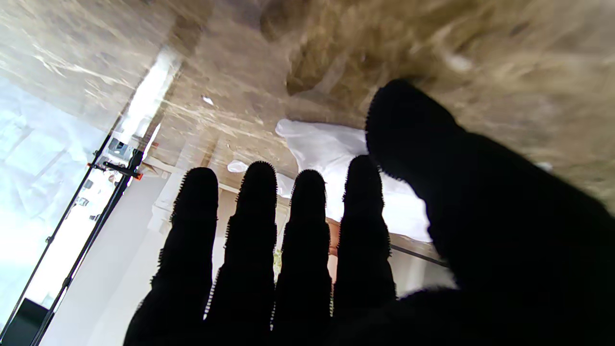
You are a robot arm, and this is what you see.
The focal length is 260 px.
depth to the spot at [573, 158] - 97 mm
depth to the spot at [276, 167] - 270 mm
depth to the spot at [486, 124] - 96 mm
